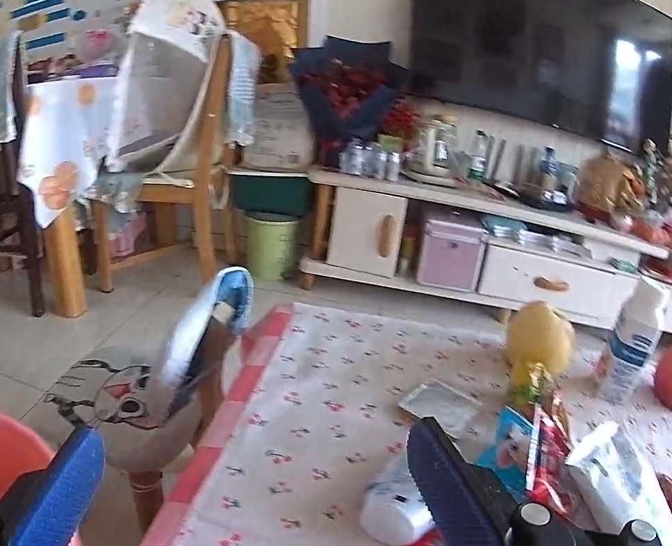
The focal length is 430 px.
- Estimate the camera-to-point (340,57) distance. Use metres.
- About 1.47 m
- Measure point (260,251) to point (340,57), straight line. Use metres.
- About 0.82 m
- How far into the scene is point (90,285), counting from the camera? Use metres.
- About 1.44 m
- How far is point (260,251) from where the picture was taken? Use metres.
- About 1.61 m
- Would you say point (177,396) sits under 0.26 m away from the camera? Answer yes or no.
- No
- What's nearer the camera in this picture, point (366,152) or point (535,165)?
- Point (366,152)
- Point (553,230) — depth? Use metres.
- About 1.49 m
